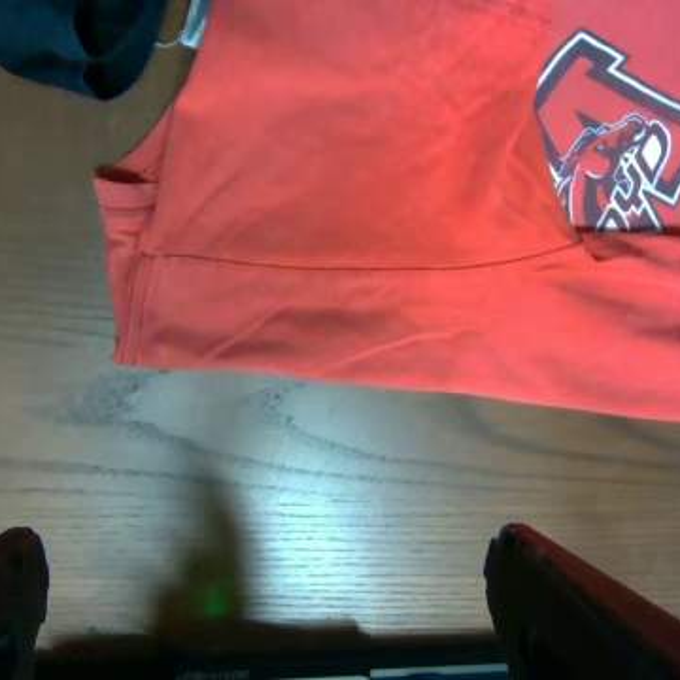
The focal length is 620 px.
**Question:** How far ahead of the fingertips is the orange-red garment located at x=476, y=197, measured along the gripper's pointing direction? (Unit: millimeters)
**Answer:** roughly 247 millimeters

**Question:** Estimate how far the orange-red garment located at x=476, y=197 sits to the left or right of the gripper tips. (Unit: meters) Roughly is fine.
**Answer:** 0.11 meters to the right

